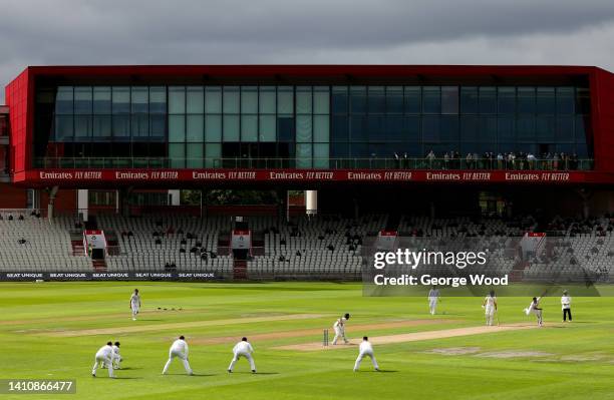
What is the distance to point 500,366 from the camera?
36406 millimetres

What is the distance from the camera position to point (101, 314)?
5903 centimetres

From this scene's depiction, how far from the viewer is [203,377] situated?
33406 millimetres

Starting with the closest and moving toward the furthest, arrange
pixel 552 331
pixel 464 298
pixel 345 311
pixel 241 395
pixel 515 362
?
pixel 241 395 → pixel 515 362 → pixel 552 331 → pixel 345 311 → pixel 464 298

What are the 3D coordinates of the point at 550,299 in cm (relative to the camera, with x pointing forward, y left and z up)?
(7594, -1679, -686)

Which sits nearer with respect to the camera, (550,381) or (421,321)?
(550,381)

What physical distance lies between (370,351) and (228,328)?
57.5 ft

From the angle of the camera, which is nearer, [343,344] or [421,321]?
[343,344]

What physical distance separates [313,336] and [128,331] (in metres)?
8.51

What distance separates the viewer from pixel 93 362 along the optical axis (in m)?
37.3

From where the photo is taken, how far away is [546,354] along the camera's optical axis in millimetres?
39719

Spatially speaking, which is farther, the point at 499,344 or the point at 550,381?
the point at 499,344

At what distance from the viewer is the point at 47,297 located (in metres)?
74.1

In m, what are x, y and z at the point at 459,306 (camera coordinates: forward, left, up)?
(66.56, -9.26, -6.43)

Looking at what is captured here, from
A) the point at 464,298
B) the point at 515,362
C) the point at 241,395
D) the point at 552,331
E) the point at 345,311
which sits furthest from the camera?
the point at 464,298

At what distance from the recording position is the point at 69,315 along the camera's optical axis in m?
58.3

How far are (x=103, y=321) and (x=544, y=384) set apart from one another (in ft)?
92.1

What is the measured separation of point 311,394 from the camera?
3045cm

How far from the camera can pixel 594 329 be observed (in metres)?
49.5

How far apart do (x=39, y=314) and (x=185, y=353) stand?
28394 mm

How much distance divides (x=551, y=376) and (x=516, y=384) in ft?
6.83

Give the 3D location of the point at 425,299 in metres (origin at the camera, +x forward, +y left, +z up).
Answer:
(75.56, -8.17, -6.82)

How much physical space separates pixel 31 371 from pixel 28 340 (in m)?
10.3
